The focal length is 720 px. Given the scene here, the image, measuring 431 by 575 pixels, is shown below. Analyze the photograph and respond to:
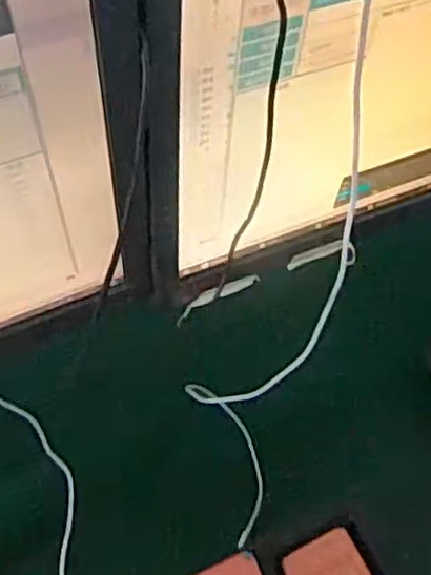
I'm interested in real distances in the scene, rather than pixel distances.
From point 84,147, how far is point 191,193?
0.084 m

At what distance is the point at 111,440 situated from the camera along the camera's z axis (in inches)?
28.97

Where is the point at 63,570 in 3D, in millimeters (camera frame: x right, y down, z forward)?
(-143, 266, 689)

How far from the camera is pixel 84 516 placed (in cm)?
71.1

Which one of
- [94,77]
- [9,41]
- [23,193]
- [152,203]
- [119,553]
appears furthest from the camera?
[119,553]

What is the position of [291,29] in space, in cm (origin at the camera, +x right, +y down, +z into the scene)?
(3.4, -11.4, 31.3)

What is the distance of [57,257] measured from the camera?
400 millimetres

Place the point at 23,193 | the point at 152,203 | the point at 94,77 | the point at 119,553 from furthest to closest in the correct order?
the point at 119,553 → the point at 152,203 → the point at 23,193 → the point at 94,77

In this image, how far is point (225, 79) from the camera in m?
0.321

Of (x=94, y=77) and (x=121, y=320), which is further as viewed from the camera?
(x=121, y=320)

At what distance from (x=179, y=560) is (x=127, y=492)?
8.4 cm

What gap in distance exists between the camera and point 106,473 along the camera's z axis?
28.59 inches

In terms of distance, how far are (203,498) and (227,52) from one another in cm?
55.9

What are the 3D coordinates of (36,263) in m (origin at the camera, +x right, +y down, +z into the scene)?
(-0.098, -0.014, 0.397)

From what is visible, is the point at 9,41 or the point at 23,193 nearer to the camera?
the point at 9,41

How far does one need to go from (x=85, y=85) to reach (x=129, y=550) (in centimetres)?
53.4

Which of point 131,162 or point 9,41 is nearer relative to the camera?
point 9,41

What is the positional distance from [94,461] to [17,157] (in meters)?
0.481

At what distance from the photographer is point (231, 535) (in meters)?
0.780

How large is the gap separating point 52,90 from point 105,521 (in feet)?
1.738

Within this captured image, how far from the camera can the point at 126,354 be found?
2.441 feet

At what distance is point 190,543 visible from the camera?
73.6cm

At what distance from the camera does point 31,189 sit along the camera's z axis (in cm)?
33.1
